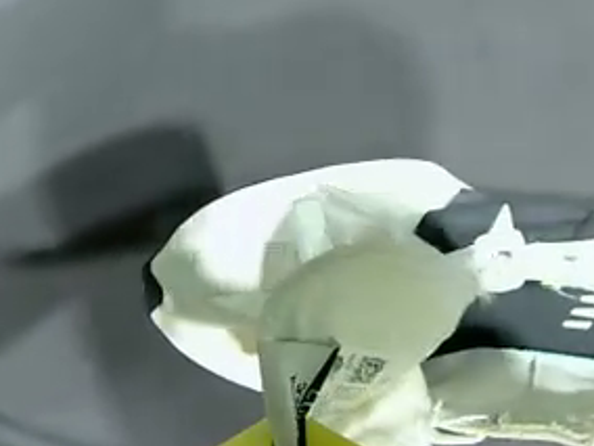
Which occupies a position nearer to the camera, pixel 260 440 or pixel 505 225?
pixel 260 440

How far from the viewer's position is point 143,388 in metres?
0.234

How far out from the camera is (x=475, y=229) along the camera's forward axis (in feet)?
0.530

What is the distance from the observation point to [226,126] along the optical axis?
0.228 m

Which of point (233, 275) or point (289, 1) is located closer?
point (233, 275)

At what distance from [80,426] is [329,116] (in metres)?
0.242

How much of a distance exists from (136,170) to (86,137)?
0.137ft

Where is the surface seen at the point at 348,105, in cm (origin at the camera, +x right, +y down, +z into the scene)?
(2.6, -6.0, 22.1)

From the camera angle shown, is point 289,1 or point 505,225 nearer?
point 505,225

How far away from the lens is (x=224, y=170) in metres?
0.228

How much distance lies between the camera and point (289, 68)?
224 millimetres

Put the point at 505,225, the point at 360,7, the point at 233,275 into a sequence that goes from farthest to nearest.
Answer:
the point at 360,7, the point at 233,275, the point at 505,225

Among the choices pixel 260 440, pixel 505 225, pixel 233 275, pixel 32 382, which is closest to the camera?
pixel 260 440

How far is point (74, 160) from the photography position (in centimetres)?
23.8

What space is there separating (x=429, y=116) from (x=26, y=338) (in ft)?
0.912

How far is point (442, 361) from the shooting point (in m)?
0.184

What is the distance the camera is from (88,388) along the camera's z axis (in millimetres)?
239

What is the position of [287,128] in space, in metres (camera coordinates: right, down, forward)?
(-0.005, -0.048, 0.225)

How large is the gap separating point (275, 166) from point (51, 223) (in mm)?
141

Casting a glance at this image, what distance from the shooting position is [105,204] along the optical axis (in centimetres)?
23.6

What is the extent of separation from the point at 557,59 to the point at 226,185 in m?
0.198

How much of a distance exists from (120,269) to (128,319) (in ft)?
0.095

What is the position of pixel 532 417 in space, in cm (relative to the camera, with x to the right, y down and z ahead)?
(9.8, 7.9, 15.2)
